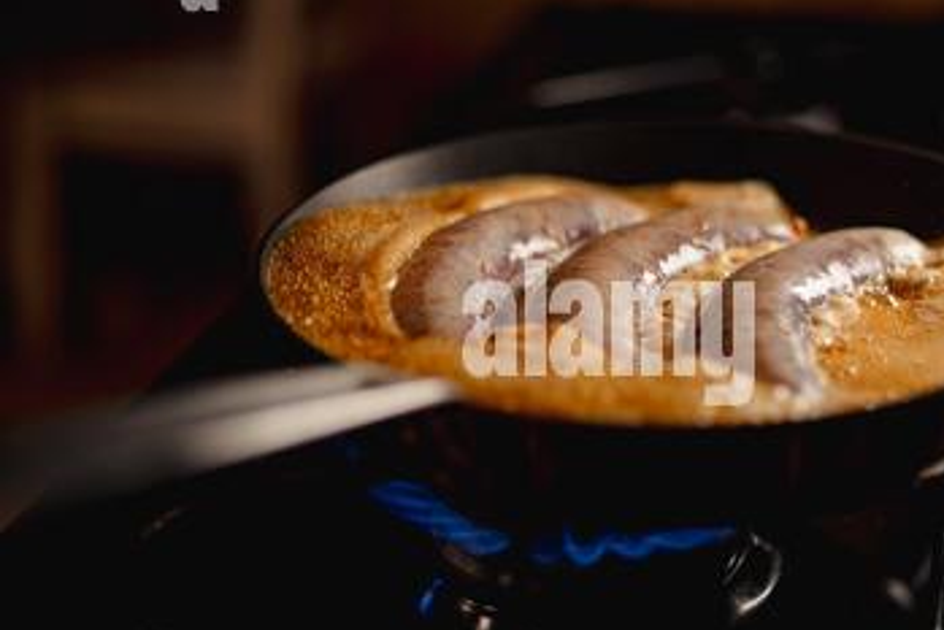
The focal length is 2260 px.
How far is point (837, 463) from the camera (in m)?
0.70
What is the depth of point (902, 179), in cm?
92.1
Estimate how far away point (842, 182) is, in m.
0.94
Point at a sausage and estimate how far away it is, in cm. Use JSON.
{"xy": [496, 255], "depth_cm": 83.6}
